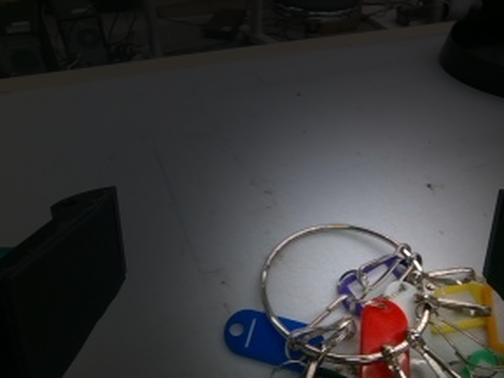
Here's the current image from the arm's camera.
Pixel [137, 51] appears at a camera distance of 187.2 centimetres.
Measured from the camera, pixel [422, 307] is 18.0 centimetres away.
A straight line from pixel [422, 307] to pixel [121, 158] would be 22.5 centimetres long.
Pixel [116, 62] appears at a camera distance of 174.9 centimetres.
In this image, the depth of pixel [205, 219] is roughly 24.1 centimetres.
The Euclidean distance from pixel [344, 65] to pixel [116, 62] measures 157.7 centimetres.
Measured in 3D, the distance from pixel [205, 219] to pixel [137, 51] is 185.1 centimetres.
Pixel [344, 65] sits 42.0 centimetres from the camera.
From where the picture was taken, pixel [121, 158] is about 28.8 centimetres away.
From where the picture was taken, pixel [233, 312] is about 19.3 centimetres away.
